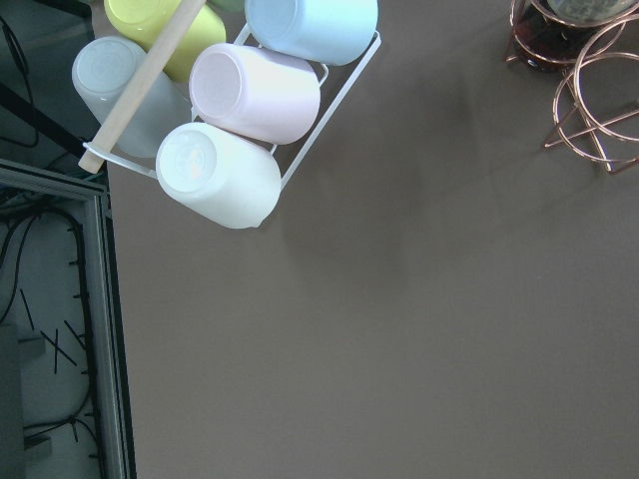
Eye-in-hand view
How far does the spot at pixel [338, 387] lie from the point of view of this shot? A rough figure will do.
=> Roughly 447 millimeters
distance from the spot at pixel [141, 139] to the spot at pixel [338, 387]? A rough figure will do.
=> Roughly 286 millimeters
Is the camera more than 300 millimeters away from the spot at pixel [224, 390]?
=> Yes
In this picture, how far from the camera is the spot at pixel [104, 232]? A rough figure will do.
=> Roughly 1379 millimeters
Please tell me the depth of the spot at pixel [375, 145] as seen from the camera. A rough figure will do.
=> Roughly 452 millimeters
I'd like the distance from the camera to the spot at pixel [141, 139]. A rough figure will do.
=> Roughly 380 millimeters
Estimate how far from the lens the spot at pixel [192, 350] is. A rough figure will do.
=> Roughly 483 millimeters
